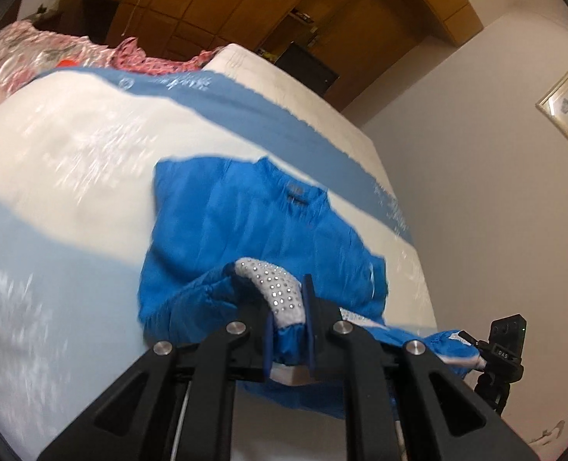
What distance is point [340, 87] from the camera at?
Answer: roughly 97.7 inches
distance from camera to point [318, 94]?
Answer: roughly 59.4 inches
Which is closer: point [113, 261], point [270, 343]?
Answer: point [270, 343]
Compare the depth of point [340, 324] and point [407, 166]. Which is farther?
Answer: point [407, 166]
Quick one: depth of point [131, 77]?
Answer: roughly 14.5 inches
